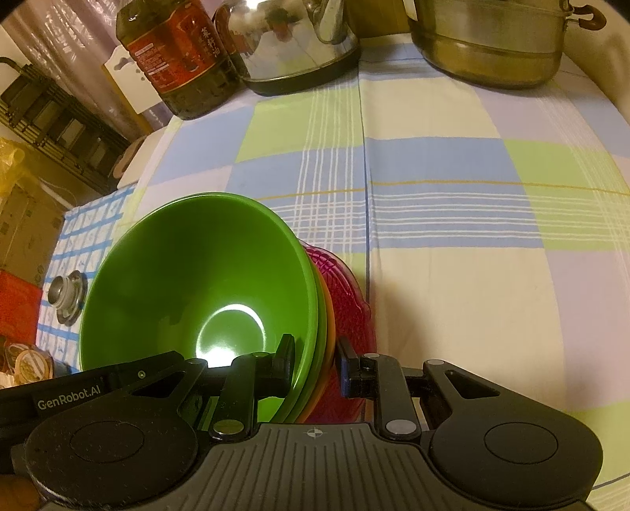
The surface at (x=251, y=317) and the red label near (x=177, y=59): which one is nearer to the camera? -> the surface at (x=251, y=317)
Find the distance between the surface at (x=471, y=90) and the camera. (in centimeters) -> 31.4 cm
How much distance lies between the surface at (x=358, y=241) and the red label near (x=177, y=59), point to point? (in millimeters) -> 436 mm
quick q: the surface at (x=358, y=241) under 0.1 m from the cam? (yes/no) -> no
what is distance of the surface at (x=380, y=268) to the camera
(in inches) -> 10.1 in
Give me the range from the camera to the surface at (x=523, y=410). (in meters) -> 0.054 m
